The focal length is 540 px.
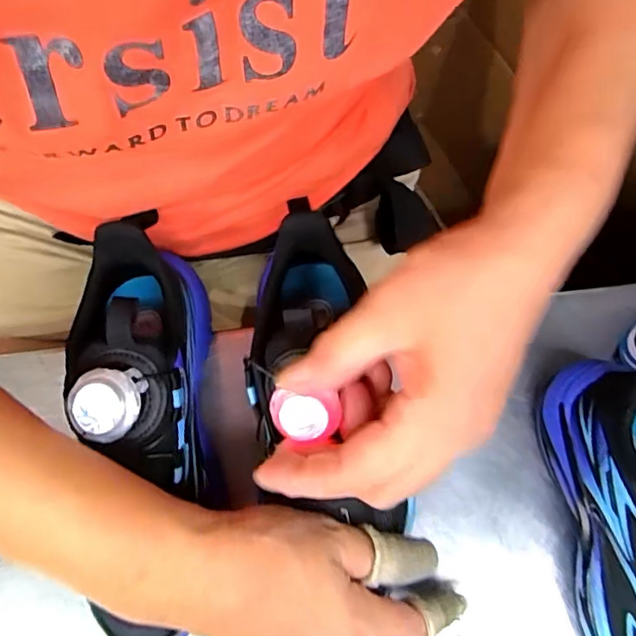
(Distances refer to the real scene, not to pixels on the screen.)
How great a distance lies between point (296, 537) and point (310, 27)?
0.671 feet

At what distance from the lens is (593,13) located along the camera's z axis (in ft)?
0.69

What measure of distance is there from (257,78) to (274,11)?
0.03 meters

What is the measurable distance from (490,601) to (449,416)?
0.606ft

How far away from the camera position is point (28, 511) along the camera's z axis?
20.2 cm

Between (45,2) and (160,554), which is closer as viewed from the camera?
(45,2)

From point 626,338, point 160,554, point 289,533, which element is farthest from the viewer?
point 626,338

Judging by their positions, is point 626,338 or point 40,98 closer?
point 40,98

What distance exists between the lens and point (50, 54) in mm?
158

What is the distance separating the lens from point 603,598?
302mm

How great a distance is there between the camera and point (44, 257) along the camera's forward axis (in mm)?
395

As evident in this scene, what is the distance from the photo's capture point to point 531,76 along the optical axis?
0.24 m

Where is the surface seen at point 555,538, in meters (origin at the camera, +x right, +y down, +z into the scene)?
(0.137, 0.126, 0.333)

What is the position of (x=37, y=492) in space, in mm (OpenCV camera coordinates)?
(-104, 63, 203)

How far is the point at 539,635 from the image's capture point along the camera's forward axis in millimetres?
320

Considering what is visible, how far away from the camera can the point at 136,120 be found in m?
0.19

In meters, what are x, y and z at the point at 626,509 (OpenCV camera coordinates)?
(0.151, 0.092, 0.281)

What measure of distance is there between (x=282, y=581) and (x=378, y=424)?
0.279 feet

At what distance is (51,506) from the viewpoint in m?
0.20

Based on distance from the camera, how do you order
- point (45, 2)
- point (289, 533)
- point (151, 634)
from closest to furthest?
point (45, 2), point (289, 533), point (151, 634)

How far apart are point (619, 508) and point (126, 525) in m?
0.23

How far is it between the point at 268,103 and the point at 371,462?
0.14 metres

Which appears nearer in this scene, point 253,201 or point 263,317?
point 263,317
